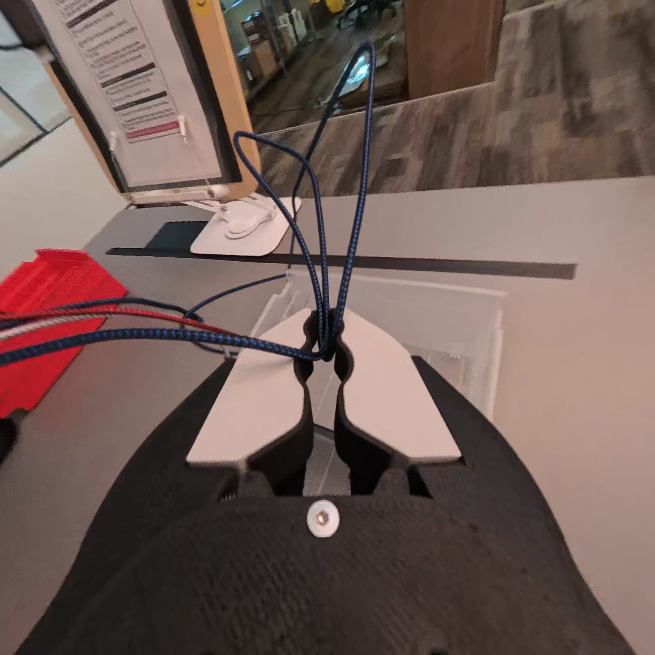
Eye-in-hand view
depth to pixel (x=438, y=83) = 2.06 meters.
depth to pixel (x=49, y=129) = 2.29 meters.
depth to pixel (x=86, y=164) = 2.48 meters.
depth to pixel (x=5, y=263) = 2.12 meters.
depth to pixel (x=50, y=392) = 0.49 meters.
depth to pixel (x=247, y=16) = 3.31 meters.
